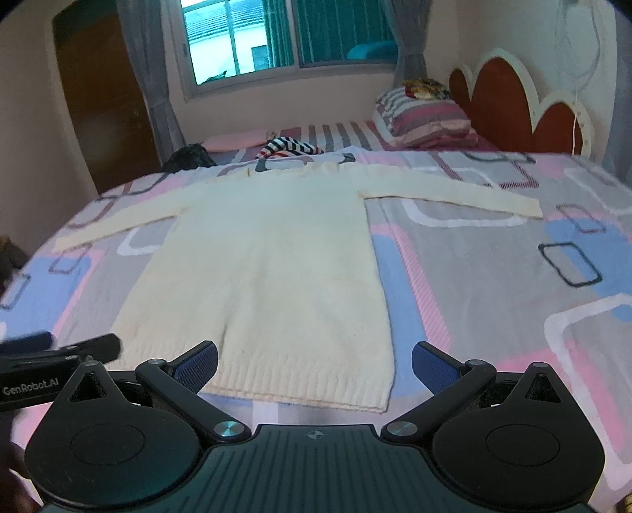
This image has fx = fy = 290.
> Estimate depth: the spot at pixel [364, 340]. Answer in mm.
Its depth is about 312 millimeters.
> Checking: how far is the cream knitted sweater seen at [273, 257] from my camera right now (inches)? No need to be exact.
17 inches.
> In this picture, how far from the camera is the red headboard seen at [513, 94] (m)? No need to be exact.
I'd estimate 1.05 meters.
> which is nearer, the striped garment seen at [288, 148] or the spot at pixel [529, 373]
Pretty sure it's the spot at pixel [529, 373].
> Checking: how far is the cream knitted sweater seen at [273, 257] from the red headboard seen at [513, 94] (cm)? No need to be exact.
approx 153 centimeters
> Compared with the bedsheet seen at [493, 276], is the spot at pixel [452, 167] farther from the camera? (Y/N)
Y
